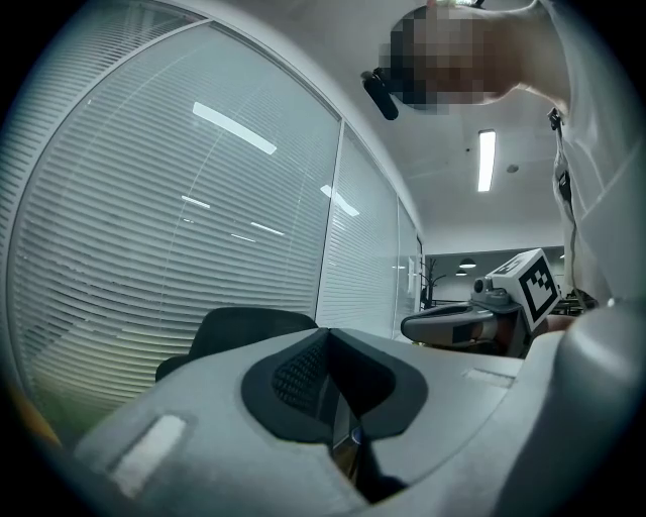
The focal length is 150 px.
> Could you figure out which of pixel <236, 211> and pixel <341, 230> is farther away?
It's pixel <341, 230>.
> What's the distance to pixel <290, 297> from the camera position? No need to be exact.
566mm from the camera.
> How far away from the viewer does pixel <317, 127> sit? No need to be exact.
Estimated at 716mm.
> So is pixel <393, 205> further from the camera than 3400mm, would you say? Return a boolean.
false
> Guess how far pixel <371, 210> is from the lens. No need to be exact.
The camera is 1104mm from pixel <371, 210>.
